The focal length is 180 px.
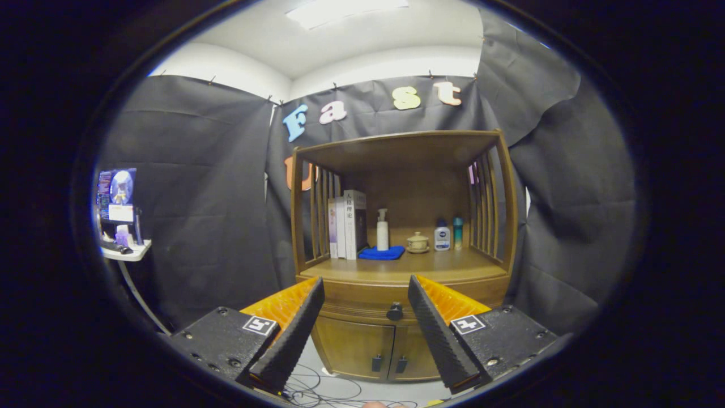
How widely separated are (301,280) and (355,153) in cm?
44.1

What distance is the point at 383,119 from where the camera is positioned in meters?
1.148

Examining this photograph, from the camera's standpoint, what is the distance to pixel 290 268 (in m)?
1.158

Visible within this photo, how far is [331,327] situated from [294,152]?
58.5cm

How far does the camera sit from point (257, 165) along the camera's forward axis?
113.4 centimetres

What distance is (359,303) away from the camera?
15.13 inches

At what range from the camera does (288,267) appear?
1.159 metres

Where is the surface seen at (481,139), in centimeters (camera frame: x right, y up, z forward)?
(29.5, 19.9, 37.1)

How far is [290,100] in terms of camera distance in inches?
55.36

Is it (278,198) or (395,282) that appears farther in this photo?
(278,198)

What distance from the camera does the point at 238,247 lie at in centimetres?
92.8

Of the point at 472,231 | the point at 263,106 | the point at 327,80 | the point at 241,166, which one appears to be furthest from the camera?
the point at 327,80

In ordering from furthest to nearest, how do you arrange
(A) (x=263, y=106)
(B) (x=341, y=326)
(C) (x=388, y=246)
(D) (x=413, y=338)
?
1. (A) (x=263, y=106)
2. (C) (x=388, y=246)
3. (B) (x=341, y=326)
4. (D) (x=413, y=338)

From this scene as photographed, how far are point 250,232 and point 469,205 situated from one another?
49.76 inches

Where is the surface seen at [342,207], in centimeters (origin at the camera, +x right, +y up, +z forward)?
(-8.4, -0.4, 62.2)

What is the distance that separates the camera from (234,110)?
923 millimetres

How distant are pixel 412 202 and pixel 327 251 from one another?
39.4cm

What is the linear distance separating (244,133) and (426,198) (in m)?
1.348

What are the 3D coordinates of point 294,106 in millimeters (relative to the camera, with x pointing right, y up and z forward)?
(-686, 1080, 1365)

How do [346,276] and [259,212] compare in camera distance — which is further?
[259,212]

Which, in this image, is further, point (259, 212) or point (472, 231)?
point (259, 212)

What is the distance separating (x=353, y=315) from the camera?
37.7cm

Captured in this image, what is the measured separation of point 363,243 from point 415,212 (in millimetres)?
246
